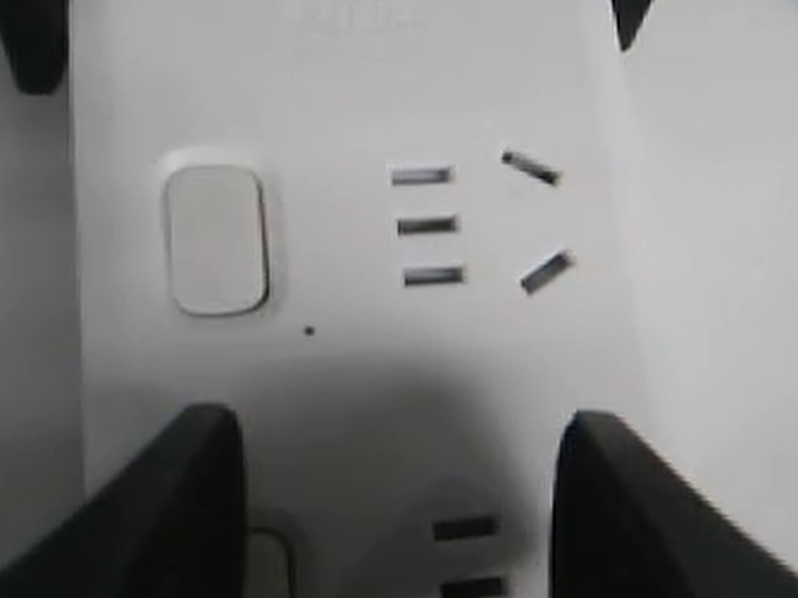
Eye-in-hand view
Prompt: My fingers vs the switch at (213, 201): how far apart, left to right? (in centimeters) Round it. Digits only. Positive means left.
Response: 2

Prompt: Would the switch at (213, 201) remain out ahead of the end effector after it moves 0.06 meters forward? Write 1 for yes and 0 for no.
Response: 0

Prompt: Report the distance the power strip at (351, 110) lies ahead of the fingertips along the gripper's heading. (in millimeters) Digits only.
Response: 38

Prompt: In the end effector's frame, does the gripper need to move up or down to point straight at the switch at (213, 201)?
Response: up

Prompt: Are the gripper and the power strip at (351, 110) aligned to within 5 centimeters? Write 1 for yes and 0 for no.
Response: 1

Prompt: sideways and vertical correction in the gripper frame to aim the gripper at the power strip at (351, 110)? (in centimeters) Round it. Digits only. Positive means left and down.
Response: 1, -4

